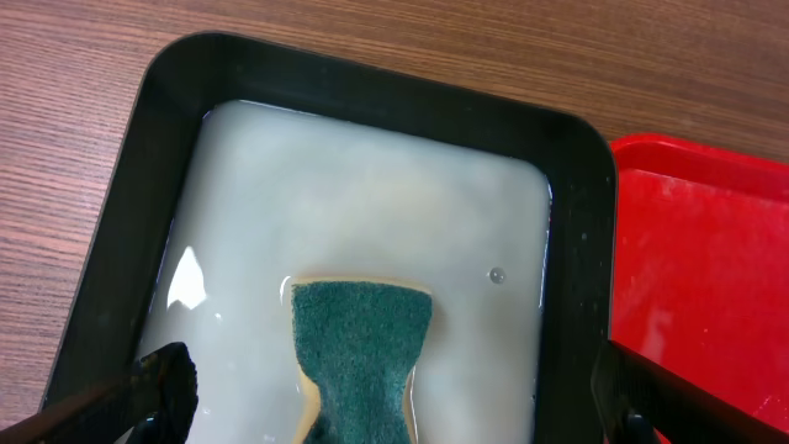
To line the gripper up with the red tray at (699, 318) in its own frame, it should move 15.6 centimeters right and 6.0 centimeters down.
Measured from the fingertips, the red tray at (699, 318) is 18.9 centimeters away.
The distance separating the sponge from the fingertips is 6.8 centimeters.
